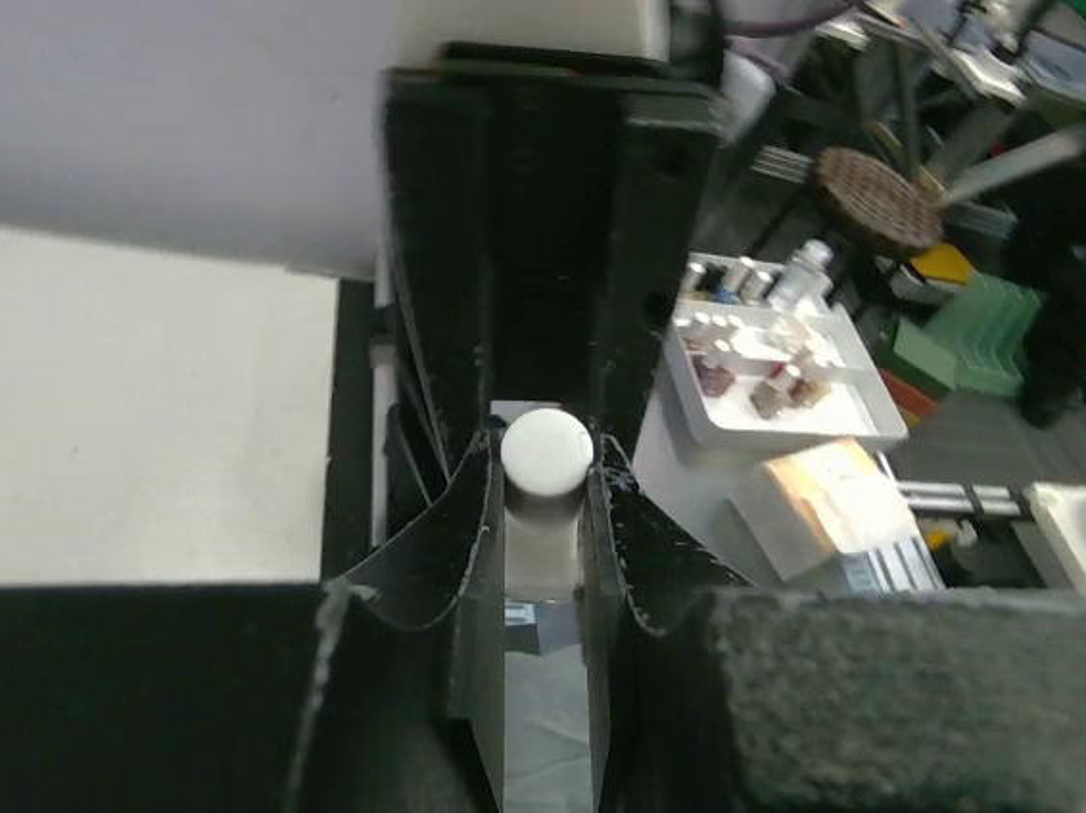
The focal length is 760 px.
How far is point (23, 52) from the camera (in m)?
0.607
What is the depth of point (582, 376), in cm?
18.4
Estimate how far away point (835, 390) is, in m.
0.868
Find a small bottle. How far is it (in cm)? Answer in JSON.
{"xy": [808, 265], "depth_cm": 85.6}
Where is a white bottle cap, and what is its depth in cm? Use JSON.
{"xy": [547, 443], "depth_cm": 13.1}
